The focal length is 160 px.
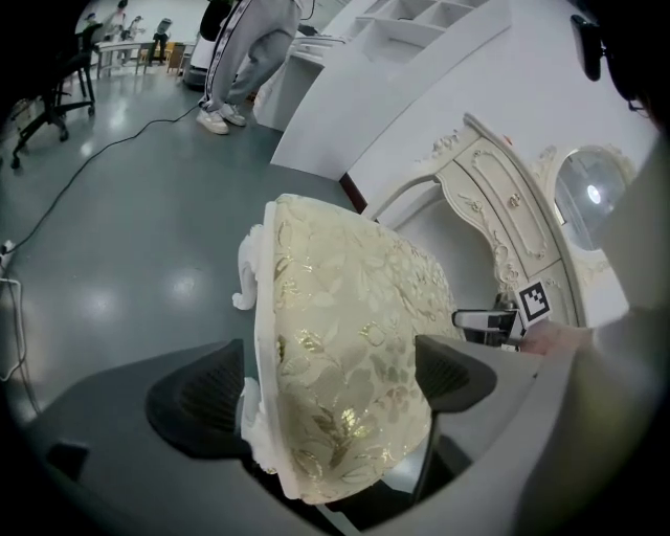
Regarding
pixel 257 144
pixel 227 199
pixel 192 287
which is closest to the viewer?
pixel 192 287

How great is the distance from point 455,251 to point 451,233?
3.89 inches

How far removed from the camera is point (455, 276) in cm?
75.0

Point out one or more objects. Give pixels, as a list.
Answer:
- person (247, 52)

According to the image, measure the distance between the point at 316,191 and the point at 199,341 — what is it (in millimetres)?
966

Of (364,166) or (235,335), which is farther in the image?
(364,166)

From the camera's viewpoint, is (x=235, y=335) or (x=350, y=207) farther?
(x=350, y=207)

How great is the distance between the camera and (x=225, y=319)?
388mm

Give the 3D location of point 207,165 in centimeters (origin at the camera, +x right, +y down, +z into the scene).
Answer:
(-60.6, -47.8, 56.0)

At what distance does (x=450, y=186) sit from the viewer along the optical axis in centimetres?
37.1

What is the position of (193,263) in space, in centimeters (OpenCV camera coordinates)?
(-44.2, -0.7, 39.8)

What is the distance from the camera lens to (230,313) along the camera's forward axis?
40.5 cm

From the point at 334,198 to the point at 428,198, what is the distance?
60.2 centimetres

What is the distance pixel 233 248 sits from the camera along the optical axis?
508 mm

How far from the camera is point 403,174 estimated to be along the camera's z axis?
1.508 ft

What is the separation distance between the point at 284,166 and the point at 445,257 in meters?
1.107

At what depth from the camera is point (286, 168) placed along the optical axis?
2.926 ft

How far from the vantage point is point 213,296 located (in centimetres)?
39.5
